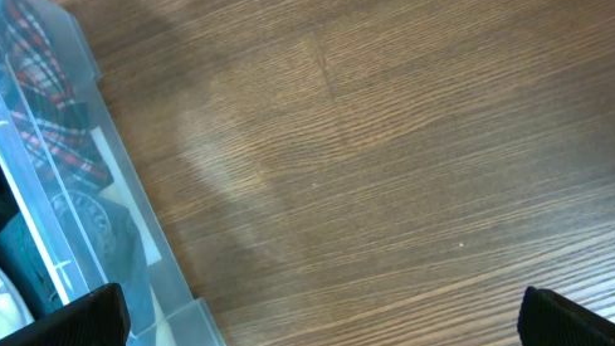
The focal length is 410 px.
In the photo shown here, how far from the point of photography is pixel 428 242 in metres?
0.310

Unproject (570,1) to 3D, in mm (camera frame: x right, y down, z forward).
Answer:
(194, -126, 282)

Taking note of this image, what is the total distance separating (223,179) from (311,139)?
0.262 ft

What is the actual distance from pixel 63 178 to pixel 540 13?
0.340m

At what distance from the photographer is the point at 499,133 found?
0.970ft

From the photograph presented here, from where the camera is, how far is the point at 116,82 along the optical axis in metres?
0.353

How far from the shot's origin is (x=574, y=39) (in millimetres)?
282

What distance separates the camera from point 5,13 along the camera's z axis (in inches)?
10.32

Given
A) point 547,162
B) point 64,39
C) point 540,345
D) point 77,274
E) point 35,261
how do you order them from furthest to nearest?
point 64,39 > point 547,162 > point 35,261 > point 77,274 > point 540,345

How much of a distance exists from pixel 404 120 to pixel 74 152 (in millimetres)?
230

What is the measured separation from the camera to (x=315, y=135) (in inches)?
12.69

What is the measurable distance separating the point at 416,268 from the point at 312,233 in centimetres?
8.5

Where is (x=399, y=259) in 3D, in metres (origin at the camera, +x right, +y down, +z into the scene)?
(0.072, 0.067, 0.315)

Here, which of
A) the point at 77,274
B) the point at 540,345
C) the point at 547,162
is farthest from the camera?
the point at 547,162

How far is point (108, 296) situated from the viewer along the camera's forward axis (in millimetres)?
90

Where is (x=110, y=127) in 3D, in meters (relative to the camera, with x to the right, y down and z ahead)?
(-0.159, -0.037, 0.338)

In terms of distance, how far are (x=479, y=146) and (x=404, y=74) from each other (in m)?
0.079

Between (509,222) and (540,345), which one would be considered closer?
(540,345)

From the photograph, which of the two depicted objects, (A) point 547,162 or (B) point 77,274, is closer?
(B) point 77,274

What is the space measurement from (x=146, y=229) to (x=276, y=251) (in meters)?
0.100

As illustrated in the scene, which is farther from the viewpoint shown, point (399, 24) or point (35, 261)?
point (399, 24)

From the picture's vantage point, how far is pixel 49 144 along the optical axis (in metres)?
0.248

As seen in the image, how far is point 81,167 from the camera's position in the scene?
27.1 centimetres
